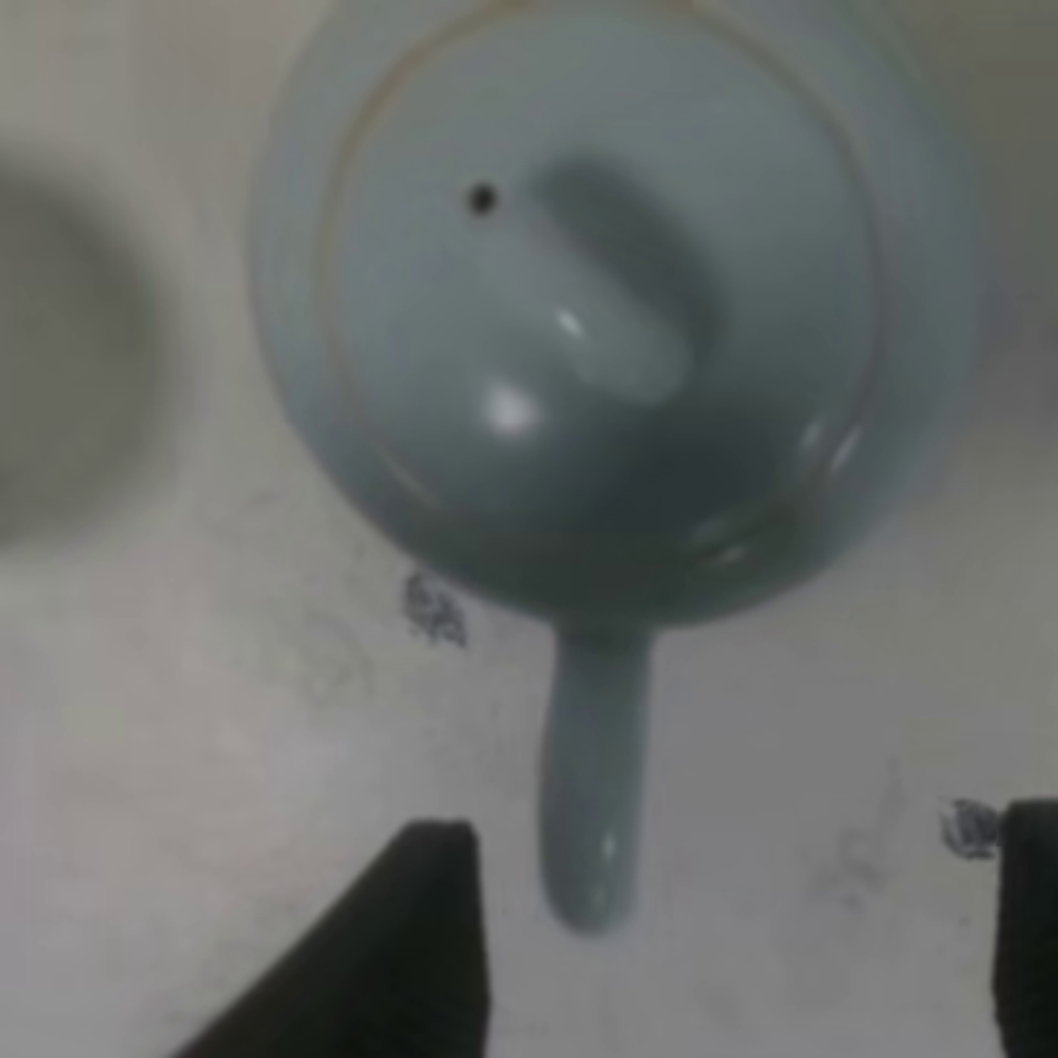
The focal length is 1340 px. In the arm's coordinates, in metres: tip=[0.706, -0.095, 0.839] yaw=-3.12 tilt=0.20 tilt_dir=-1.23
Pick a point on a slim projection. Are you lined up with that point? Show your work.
Slim projection: at (591, 774)
Spot straight below the gripper: (718, 631)
Error right in the image: about -0.018 m
Error up in the image: about -0.023 m
Image right, in the arm's axes = (cos(yaw), sin(yaw)) = (cos(-3.12), sin(-3.12)) = (-1.000, -0.022)
Image up, in the arm's axes = (-sin(yaw), cos(yaw)) = (0.022, -1.000)
Move = error right * image right + error up * image up = -0.018 * (-1.000, -0.022) + (-0.023) * (0.022, -1.000) = (0.017, 0.023) m
Target = tip + move = (0.706, -0.095) + (0.017, 0.023) = (0.723, -0.072) m
Distance to move = sqrt(0.017^2 + 0.023^2) = 0.029 m
Lined up (within 0.02 m)? 0.029 >= 0.02, so no
